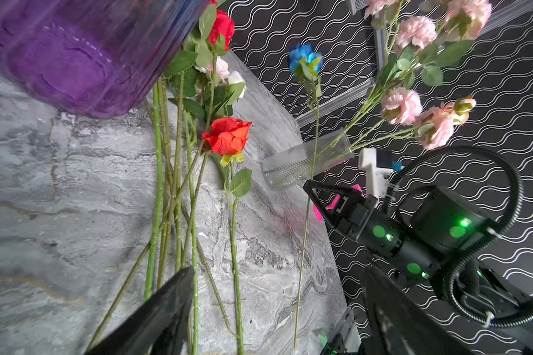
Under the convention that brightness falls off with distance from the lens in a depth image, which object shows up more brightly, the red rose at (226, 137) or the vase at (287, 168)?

The red rose.

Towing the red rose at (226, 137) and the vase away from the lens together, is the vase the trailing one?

No.

